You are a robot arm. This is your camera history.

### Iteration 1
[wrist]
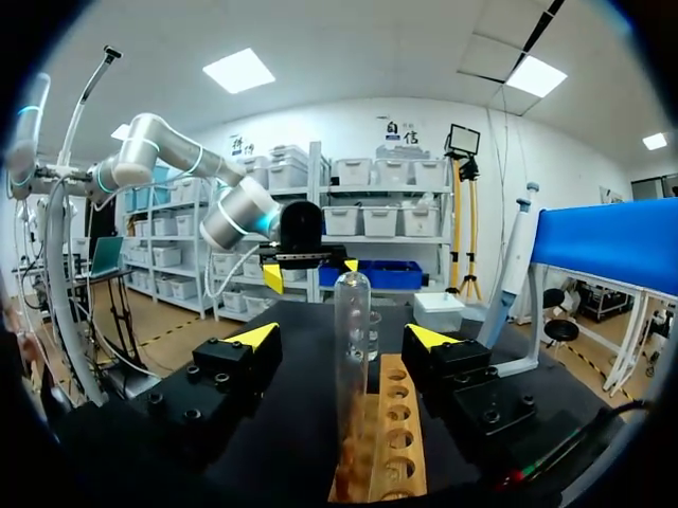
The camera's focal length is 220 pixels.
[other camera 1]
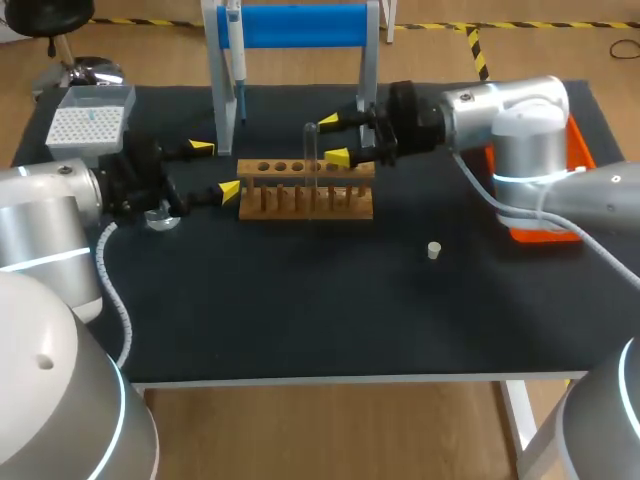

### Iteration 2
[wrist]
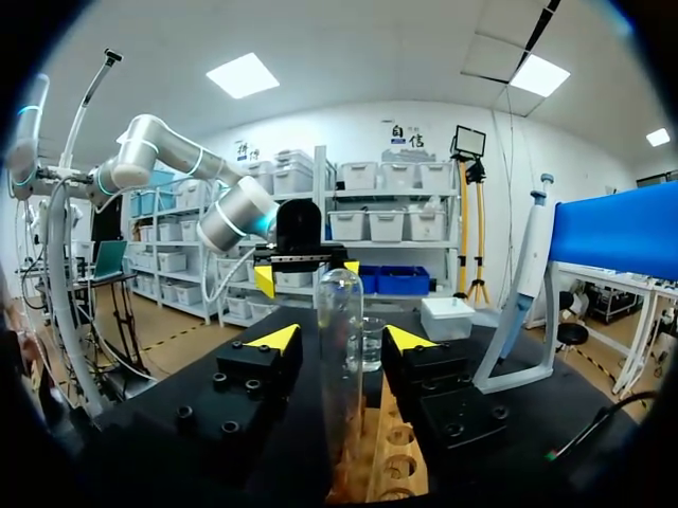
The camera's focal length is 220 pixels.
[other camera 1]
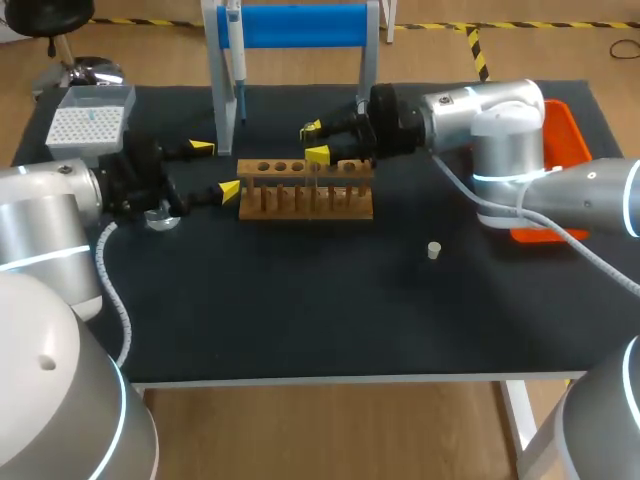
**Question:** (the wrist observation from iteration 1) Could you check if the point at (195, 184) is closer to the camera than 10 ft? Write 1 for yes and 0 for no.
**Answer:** 1

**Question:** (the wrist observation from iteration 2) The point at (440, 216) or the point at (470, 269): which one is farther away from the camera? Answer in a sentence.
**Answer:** Of the pair the point at (440, 216) and the point at (470, 269), the one farther out is the point at (470, 269).

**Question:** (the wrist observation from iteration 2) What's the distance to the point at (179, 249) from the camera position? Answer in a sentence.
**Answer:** The z-distance from the camera to the point at (179, 249) is 9.3 ft.

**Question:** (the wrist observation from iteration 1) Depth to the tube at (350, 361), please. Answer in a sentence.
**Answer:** Measured from the camera, the tube at (350, 361) is 0.4 ft away.

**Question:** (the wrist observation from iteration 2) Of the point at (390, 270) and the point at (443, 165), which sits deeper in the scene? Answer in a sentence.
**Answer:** Comparing how far the point at (390, 270) and the point at (443, 165) are from the camera, the farther is the point at (390, 270).

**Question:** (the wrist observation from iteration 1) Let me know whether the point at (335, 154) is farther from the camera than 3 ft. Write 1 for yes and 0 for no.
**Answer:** 1

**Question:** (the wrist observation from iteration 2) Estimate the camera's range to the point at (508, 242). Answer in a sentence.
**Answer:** The point at (508, 242) lies at roughly 6.5 ft from the camera.

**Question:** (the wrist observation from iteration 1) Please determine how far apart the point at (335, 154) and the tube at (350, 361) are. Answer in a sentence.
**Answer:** Going straight from the point at (335, 154) to the tube at (350, 361) covers 8.2 ft.

